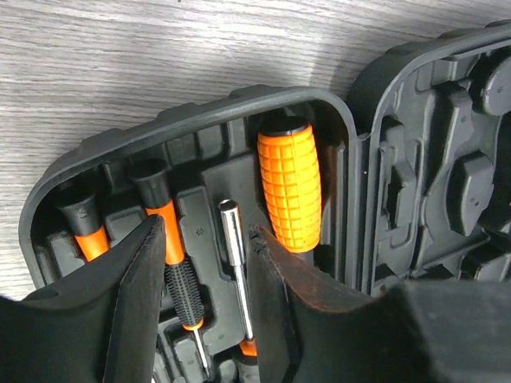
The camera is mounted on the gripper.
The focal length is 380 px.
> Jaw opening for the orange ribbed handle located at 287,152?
Around 26 mm.
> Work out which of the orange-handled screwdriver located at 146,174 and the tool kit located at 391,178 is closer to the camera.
The orange-handled screwdriver.
